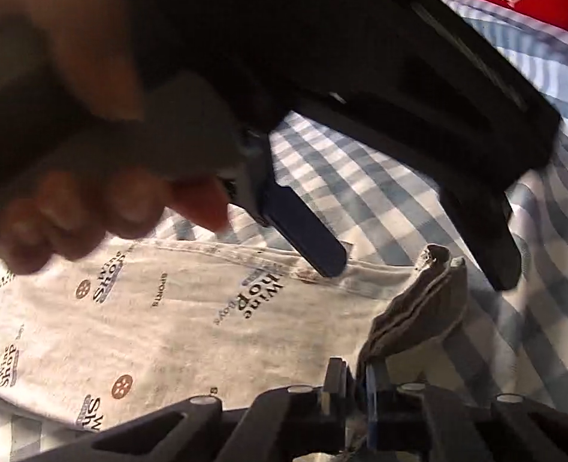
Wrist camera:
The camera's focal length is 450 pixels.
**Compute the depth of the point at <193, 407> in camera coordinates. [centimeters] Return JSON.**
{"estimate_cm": 8.5}

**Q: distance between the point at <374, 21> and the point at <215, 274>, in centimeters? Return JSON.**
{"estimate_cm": 21.5}

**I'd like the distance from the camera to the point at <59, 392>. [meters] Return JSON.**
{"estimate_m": 0.260}

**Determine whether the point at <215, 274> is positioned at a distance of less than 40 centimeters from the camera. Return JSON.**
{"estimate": true}

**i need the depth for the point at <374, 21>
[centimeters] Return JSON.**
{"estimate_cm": 9.2}

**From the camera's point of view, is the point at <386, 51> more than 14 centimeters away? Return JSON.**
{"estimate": false}

